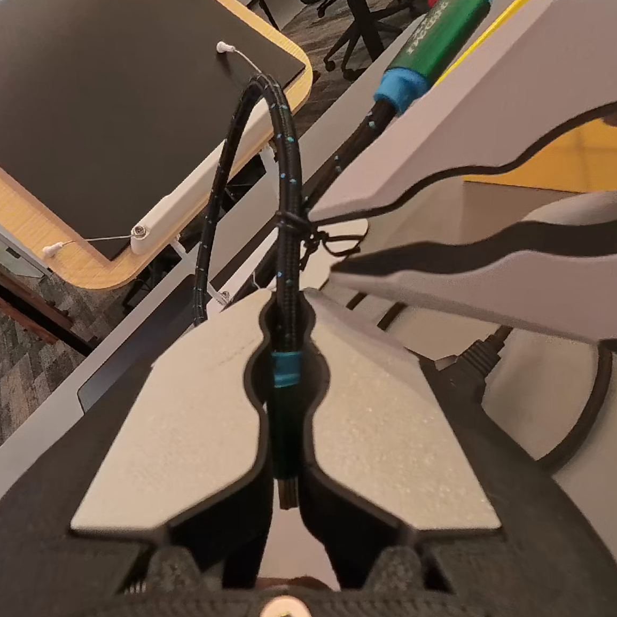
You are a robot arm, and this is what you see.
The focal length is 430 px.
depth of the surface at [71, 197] 40.2 centimetres.
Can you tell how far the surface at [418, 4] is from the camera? 307.5 centimetres.
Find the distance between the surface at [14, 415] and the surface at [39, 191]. 246.8 centimetres.
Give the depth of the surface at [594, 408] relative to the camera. 26.8 centimetres.
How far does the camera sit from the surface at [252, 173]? 232.2 centimetres.
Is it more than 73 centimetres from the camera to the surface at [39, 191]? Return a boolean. False
